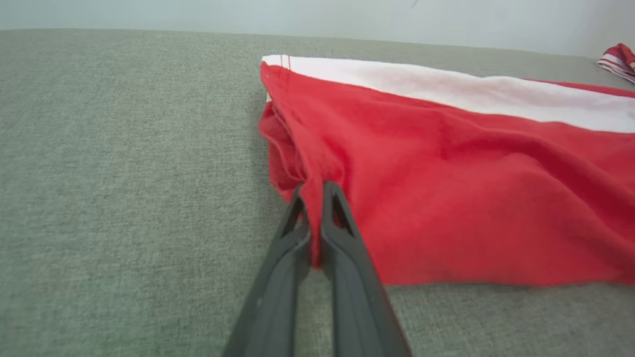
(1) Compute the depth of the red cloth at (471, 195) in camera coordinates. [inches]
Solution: 5.6 inches
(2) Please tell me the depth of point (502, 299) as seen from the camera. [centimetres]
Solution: 13.7 centimetres
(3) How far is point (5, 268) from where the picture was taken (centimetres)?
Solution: 11.0 centimetres
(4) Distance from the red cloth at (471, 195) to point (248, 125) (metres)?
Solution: 0.126 metres
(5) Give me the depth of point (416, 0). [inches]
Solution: 17.4 inches
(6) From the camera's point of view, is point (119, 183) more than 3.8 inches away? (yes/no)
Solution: yes
